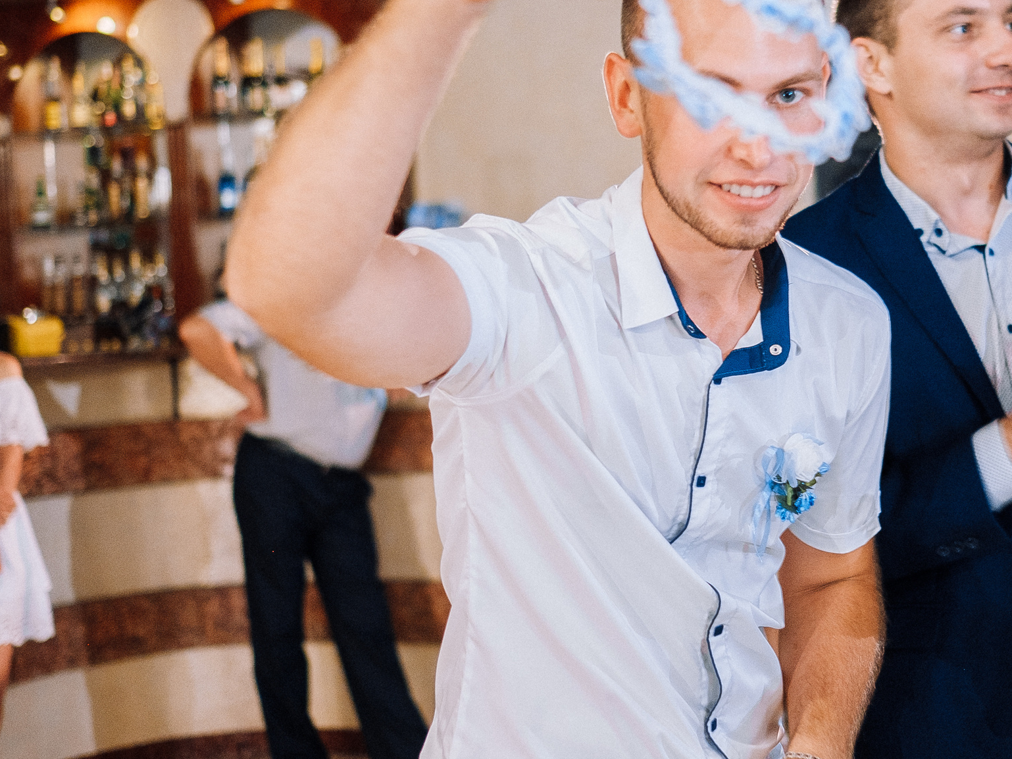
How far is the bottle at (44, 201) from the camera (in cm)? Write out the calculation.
Edge pixels: (42, 174), (42, 228)
Real span ≈ 24.0 cm
Span in pixels = 228 - 174 = 54 px
Focal length ≈ 1640 px
Depth = focal length · real span / span in pixels = 1640 · 24.0 / 54 = 728.9 cm
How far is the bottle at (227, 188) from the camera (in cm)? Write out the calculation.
Edge pixels: (228, 166), (228, 216)
Real span ≈ 20.5 cm
Span in pixels = 216 - 166 = 50 px
Depth = focal length · real span / span in pixels = 1640 · 20.5 / 50 = 672.4 cm
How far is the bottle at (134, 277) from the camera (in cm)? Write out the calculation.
Edge pixels: (137, 247), (133, 307)
Real span ≈ 26.2 cm
Span in pixels = √((137 - 133)² + (307 - 247)²) = 60 px
Depth = focal length · real span / span in pixels = 1640 · 26.2 / 60 = 716.1 cm
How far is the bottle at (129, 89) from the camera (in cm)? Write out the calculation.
Edge pixels: (130, 53), (130, 126)
Real span ≈ 32.2 cm
Span in pixels = 126 - 53 = 73 px
Depth = focal length · real span / span in pixels = 1640 · 32.2 / 73 = 723.4 cm
